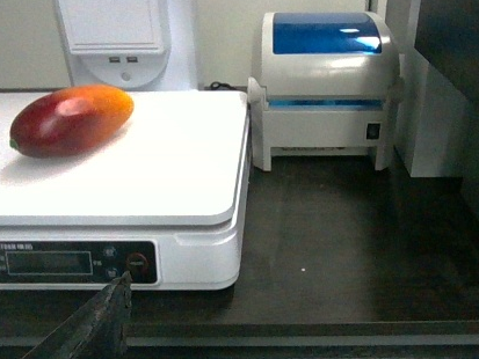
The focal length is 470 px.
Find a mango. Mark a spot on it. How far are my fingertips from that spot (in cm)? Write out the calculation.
Where the fingertips would meet: at (313, 289), depth ≈ 10.1 cm
Mango: at (70, 122), depth ≈ 40.5 cm
Forward = object depth − fingertip depth = 40.5 − 10.1 = 30.4 cm
Right of the fingertips ≈ -18.5 cm
Down from the fingertips ≈ -7.7 cm
Total distance = √(forward² + right² + down²) = √(30.4² + (-18.5)² + (-7.7)²) = 36.4 cm
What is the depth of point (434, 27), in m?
0.441
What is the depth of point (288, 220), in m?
0.503
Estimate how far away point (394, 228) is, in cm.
48.8
